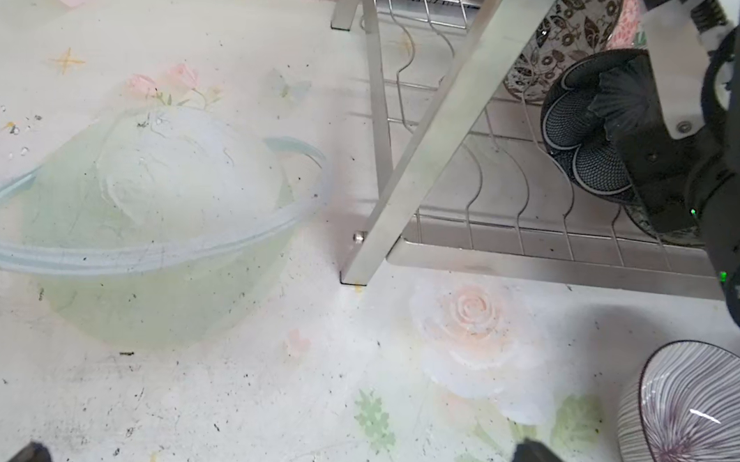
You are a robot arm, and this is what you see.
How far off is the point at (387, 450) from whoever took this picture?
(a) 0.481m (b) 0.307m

b

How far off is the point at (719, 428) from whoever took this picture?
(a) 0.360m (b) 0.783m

a

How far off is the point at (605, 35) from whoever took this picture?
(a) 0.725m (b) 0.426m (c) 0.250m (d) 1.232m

b

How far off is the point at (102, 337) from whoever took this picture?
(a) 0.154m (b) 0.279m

b

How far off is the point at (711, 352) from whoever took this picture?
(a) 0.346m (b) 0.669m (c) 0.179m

a

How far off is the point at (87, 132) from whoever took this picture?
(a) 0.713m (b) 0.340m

b

